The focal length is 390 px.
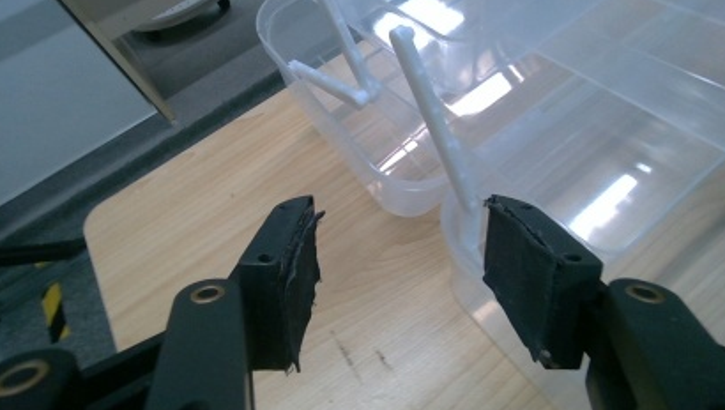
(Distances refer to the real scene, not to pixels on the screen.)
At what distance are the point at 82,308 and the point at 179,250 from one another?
0.943 metres

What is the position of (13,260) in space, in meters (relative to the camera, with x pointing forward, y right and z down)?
(1.021, -0.934, 0.149)

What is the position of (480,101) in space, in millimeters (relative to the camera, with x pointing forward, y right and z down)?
(369, 114, -100)

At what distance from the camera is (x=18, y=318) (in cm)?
106.0

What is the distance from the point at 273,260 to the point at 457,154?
122 millimetres

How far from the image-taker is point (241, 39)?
1569 mm

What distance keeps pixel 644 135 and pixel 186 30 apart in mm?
1837

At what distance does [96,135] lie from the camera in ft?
4.084

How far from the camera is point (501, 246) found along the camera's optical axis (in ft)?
0.312

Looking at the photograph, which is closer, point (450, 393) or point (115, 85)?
point (450, 393)

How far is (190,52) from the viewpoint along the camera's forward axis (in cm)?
158.9

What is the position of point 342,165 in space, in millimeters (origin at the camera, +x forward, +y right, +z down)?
(365, -19, -38)

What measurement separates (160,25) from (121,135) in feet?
1.987

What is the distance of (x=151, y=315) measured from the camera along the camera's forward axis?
321 millimetres

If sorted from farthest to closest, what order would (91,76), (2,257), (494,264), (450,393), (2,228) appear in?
1. (2,228)
2. (91,76)
3. (2,257)
4. (450,393)
5. (494,264)

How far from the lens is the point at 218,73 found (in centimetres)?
148.1

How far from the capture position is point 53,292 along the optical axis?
1.083 m

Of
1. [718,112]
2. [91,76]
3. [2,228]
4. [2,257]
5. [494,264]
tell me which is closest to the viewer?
[494,264]

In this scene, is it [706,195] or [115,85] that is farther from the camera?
[115,85]

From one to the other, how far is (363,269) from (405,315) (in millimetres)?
50

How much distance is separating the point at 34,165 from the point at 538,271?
5.060 feet

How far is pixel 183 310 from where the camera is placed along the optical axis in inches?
2.55

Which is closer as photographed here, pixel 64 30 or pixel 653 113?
pixel 653 113
